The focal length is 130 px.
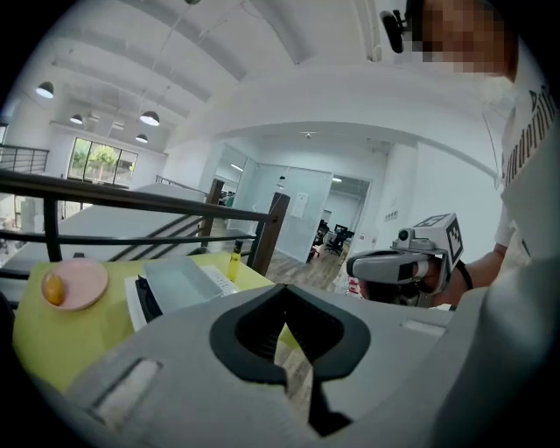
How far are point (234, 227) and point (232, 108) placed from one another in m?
3.103

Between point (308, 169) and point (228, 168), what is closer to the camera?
point (308, 169)

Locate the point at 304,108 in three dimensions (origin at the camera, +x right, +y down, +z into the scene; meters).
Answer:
(0.267, -1.391, 1.310)

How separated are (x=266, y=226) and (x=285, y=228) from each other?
2.140m

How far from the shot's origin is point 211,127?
2.340 meters

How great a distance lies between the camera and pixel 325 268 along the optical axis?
344.5cm

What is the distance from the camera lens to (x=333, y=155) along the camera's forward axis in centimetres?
299.0

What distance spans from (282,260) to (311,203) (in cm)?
160.3

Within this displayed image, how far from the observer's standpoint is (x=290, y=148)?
352.7 cm

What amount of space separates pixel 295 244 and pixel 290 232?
358 mm

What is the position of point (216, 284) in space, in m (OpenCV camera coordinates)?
(-0.180, 0.174, 0.318)

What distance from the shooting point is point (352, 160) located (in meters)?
2.796

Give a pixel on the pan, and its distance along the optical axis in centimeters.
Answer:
[178, 284], 29.5 centimeters

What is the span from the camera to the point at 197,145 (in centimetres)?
293.6

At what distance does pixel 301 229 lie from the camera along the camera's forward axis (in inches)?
134.00

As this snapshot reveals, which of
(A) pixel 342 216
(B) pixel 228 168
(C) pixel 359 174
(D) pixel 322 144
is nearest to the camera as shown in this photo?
(C) pixel 359 174

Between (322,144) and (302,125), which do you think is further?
(322,144)

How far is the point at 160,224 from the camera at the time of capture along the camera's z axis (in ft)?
4.735
